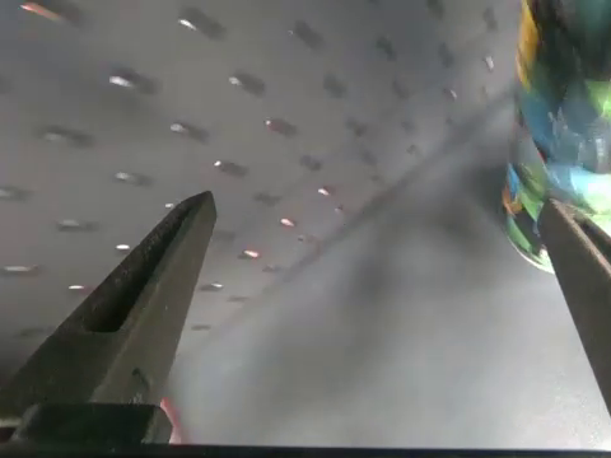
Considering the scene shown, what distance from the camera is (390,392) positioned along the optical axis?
0.668 feet

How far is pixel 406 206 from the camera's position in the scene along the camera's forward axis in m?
0.23

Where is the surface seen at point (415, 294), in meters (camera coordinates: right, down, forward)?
(0.059, 0.034, 0.219)

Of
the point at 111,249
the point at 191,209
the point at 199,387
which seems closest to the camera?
the point at 191,209

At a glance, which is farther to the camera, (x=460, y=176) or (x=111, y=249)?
(x=460, y=176)

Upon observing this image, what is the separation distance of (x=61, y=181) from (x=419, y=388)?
0.17 metres

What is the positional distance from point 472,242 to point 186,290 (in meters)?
0.16

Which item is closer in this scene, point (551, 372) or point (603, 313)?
point (603, 313)

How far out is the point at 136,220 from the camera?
0.478ft

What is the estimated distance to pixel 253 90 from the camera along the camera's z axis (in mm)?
134

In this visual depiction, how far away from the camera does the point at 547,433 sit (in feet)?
0.57

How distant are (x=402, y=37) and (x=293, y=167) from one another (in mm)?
63

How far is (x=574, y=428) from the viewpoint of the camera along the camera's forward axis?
172 millimetres

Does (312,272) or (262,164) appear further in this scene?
(312,272)

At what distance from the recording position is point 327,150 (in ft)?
0.56

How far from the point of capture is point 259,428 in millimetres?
218

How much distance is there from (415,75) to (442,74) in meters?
0.02

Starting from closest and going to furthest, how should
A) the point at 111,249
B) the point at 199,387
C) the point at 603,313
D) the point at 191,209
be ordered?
the point at 603,313 → the point at 191,209 → the point at 111,249 → the point at 199,387

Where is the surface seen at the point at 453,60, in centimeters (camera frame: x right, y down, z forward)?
(6.5, -7.3, 17.9)

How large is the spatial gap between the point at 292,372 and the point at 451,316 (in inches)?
3.46

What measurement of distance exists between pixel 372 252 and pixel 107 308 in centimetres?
16.6

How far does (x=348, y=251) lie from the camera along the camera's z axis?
23.4 cm

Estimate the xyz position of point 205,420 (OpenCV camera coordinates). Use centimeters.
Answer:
(-5.2, 10.2, 23.0)
